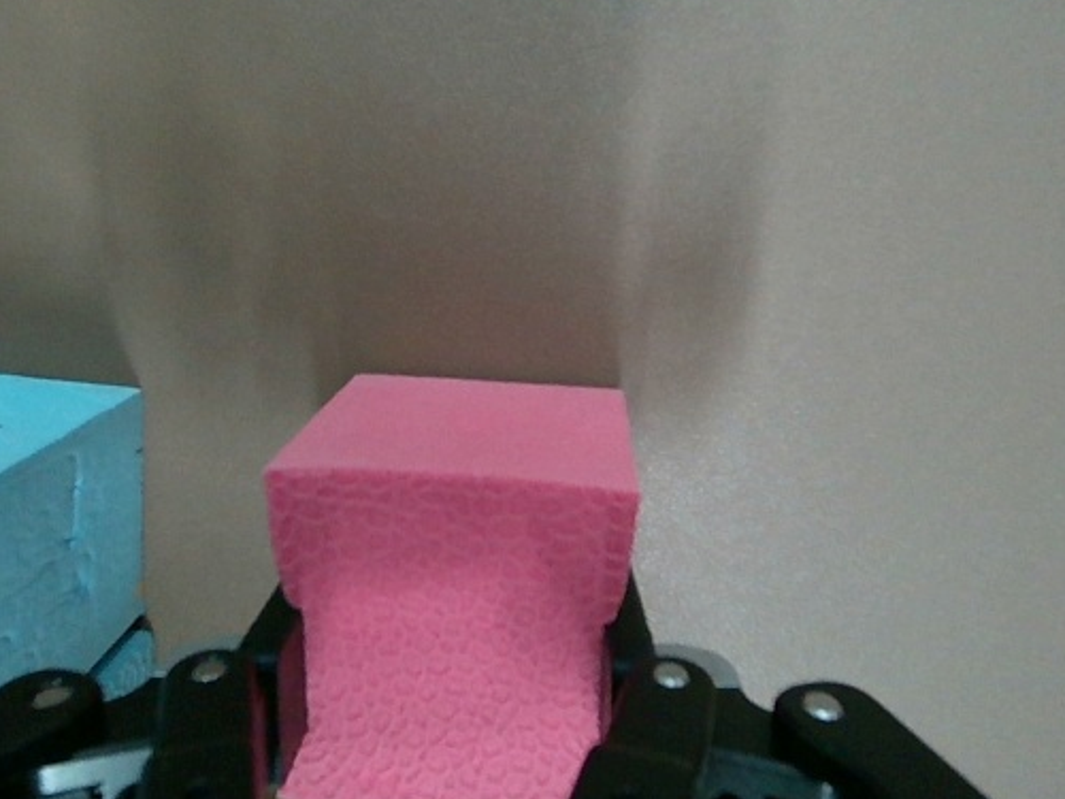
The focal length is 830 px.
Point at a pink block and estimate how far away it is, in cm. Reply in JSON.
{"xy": [452, 516], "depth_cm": 12.5}
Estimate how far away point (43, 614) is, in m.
0.162
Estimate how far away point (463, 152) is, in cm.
17.7
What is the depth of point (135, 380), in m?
0.192
